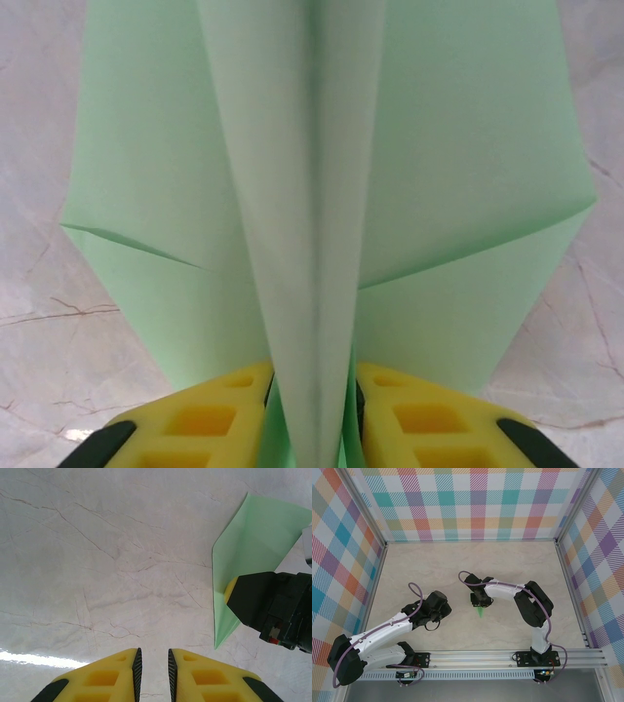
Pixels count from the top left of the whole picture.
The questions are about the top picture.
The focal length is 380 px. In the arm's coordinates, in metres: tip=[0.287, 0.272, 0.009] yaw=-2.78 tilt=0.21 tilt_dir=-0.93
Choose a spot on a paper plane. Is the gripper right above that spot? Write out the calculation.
Paper plane: pixel (312, 175)
Spot straight below the gripper: (313, 380)
Error right in the image ≈ 0.000 m
Error up in the image ≈ 0.049 m
Image right, in the arm's axes = (cos(yaw), sin(yaw)) = (cos(-2.78), sin(-2.78)) = (-0.935, -0.354)
Image up, in the arm's axes = (-sin(yaw), cos(yaw)) = (0.354, -0.935)
Move = error right * image right + error up * image up = 0.000 * (-0.935, -0.354) + 0.049 * (0.354, -0.935) = (0.017, -0.046) m
New position = tip + move = (0.287, 0.272) + (0.017, -0.046) = (0.304, 0.226) m
Length of the move = sqrt(0.017^2 + (-0.046)^2) = 0.049 m
Lined up (within 0.02 m)? 0.049 >= 0.02, so no
